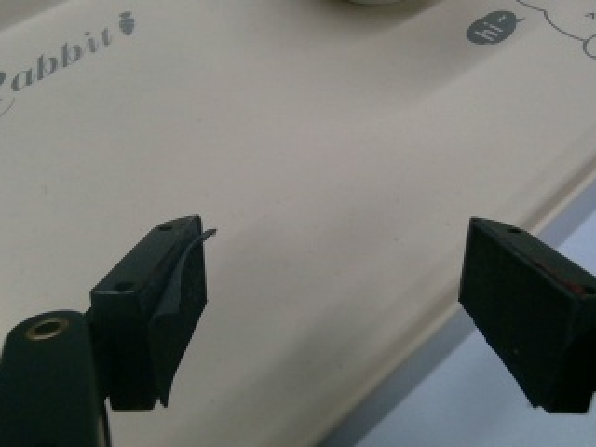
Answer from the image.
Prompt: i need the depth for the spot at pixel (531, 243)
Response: 0.085 metres.

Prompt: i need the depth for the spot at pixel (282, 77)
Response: 0.193 metres.

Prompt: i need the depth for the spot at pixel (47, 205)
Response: 0.164 metres.

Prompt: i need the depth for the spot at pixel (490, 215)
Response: 0.155 metres.

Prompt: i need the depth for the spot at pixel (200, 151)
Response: 0.174 metres.

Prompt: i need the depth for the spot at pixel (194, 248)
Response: 0.091 metres.

